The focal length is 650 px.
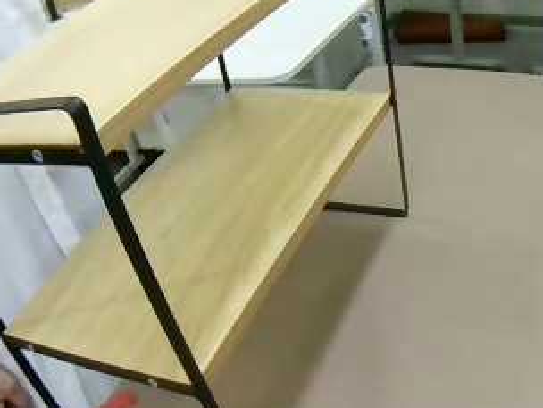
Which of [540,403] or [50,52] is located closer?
[50,52]

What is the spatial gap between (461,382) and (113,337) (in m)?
0.305

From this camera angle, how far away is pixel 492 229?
70.3 cm

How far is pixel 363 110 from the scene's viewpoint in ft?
2.158

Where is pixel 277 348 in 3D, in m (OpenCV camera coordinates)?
(0.005, 0.142, 0.637)

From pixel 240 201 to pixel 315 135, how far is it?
11.7 cm

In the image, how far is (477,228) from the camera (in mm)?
713

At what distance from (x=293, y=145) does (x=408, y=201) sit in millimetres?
221

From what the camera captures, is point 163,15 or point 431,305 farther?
point 431,305

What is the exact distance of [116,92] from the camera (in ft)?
1.165

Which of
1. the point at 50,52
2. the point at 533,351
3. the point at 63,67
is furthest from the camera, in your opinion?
the point at 533,351

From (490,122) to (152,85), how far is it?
0.666 meters

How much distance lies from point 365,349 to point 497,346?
0.127 m

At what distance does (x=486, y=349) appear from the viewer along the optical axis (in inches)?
22.36

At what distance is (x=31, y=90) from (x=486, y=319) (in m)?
0.455

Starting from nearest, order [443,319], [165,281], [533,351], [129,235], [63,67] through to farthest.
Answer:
[129,235], [63,67], [165,281], [533,351], [443,319]

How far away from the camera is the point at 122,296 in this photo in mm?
497

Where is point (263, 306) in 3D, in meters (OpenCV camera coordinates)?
(-0.010, 0.109, 0.692)

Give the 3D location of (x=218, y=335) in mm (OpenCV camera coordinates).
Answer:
(-38, 89, 441)

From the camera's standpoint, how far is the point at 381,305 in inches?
25.61

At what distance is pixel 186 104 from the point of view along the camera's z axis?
1523mm

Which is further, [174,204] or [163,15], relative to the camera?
[174,204]

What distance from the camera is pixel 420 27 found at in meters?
3.088
